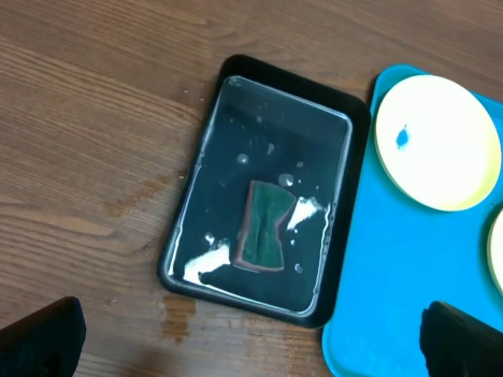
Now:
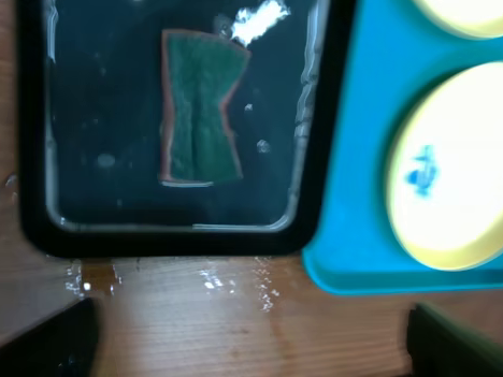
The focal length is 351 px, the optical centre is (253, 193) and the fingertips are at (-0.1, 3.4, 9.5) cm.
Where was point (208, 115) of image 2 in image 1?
[269, 225]
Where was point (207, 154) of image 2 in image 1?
[266, 247]
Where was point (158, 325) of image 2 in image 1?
out of view
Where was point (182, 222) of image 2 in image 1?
[240, 294]
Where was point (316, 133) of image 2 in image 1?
[332, 251]
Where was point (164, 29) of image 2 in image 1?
[252, 180]
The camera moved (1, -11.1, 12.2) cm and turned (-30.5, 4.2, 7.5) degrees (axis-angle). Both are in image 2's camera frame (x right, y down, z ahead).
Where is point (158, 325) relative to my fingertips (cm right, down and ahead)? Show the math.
In image 1: out of view, so can't triangulate
Depth by eye ≈ 27.8 cm
Right of the camera ≈ -7.6 cm
Down from the camera ≈ 10.6 cm
Offset = (right, down, depth) − fingertips = (-7.6, 10.6, 27.8) − (-0.1, 3.4, 9.5) = (-7.5, 7.2, 18.3) cm
Would the fingertips close on that exact spot? no
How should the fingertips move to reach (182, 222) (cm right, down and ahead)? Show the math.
In image 1: (240, 294)
Lens distortion: small
Without the rotation = (240, 294) rotated by (30.5, -4.2, -7.5) degrees = (215, 106)
Shift in y = 106 − 222 = -116 px
Pixels from centre = 106 − 193 = -87 px
Depth = (focal length × move down − pixels from centre × move ahead) / shift = (351 × (-11.1) − (-87) × 12.2) / (-116) = (-3896.1 − (-1061.4)) / (-116) = -2834.7 / (-116) = 24.4 cm
Right of the camera = (x − centre x) × depth / focal length = (182 − 253) × 24.4 / 351 = -4.9 cm
Down from the camera = (y − centre y) × depth / focal length = (222 − 193) × 24.4 / 351 = 2.0 cm
Offset = (right, down, depth) − fingertips = (-4.9, 2.0, 24.4) − (-0.1, 3.4, 9.5) = (-4.8, -1.4, 14.9) cm
Would the fingertips close on that exact spot? no
